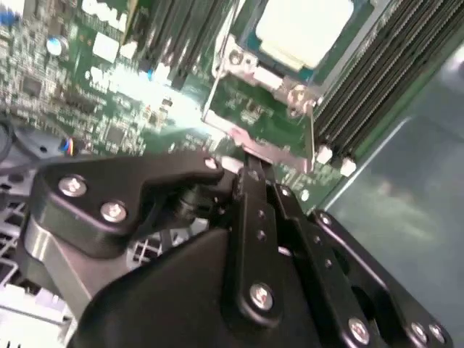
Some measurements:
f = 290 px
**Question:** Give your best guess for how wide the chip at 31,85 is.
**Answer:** 0.01 metres.

